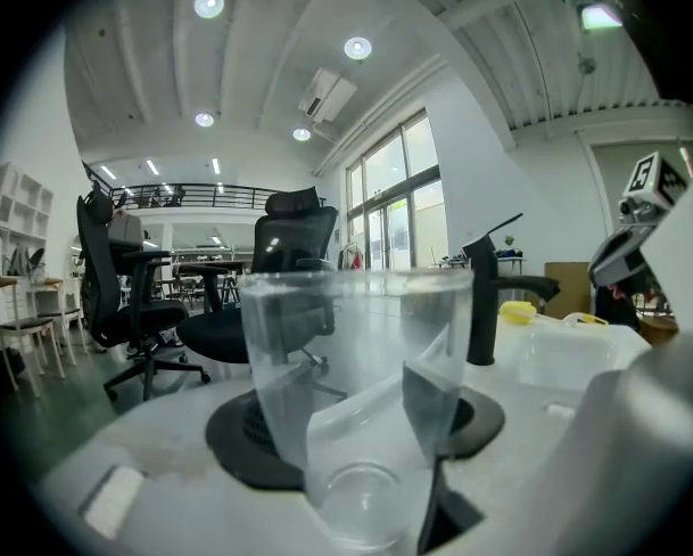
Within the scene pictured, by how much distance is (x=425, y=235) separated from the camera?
126.45 inches

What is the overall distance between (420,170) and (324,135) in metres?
3.244

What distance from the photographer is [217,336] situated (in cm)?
42.5

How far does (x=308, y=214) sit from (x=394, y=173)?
380.0 cm

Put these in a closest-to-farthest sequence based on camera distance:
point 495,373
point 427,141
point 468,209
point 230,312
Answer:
1. point 495,373
2. point 230,312
3. point 468,209
4. point 427,141

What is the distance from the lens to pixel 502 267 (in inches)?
65.71

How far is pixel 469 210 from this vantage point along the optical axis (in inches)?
85.10

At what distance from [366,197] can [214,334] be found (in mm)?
5030

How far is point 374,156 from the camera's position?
429.5cm

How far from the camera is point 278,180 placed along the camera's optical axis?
204.58 inches

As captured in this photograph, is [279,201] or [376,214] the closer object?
[279,201]

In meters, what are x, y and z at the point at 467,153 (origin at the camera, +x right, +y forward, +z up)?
(1.881, 2.002, 2.001)

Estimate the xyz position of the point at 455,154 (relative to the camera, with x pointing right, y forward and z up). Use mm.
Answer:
(1779, 2170, 2070)

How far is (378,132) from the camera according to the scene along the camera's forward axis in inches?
144.25

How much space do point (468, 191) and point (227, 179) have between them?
6.271 metres

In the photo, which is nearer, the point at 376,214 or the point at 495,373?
the point at 495,373

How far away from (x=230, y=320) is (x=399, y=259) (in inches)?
145.87

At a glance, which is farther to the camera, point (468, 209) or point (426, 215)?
point (426, 215)

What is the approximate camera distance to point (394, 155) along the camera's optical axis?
3.673 metres

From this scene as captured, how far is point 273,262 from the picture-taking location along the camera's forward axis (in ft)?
2.896

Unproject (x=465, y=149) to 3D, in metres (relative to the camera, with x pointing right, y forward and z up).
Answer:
(1.878, 2.005, 2.073)

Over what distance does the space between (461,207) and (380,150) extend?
3.159 meters

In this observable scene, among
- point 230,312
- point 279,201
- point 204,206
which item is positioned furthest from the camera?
point 204,206
